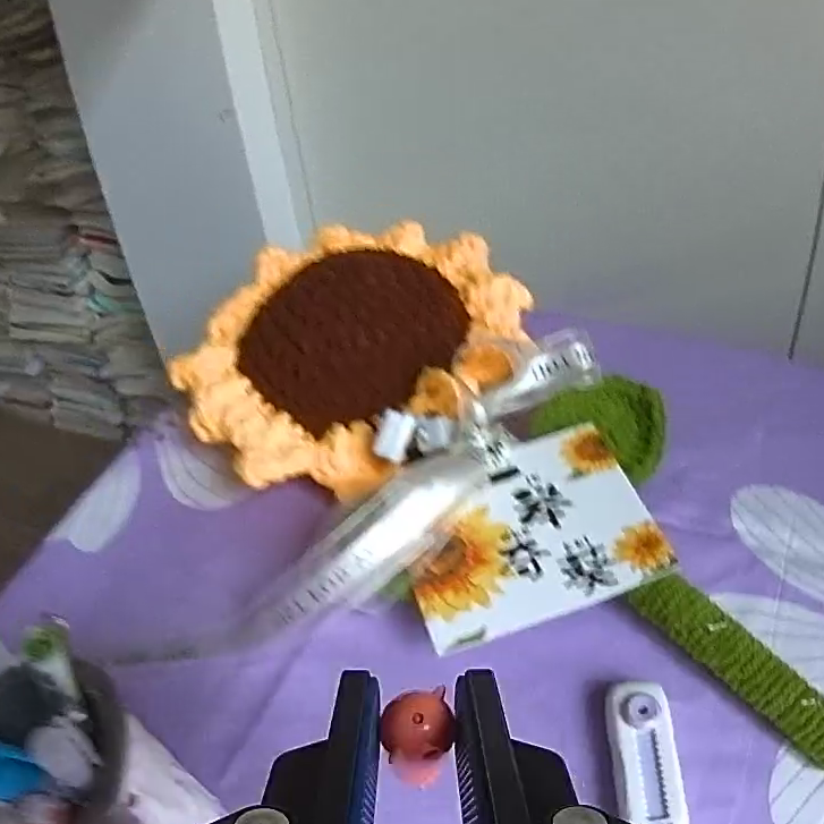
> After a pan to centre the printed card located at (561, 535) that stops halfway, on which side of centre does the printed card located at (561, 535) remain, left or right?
right
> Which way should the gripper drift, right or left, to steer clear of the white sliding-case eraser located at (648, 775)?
left
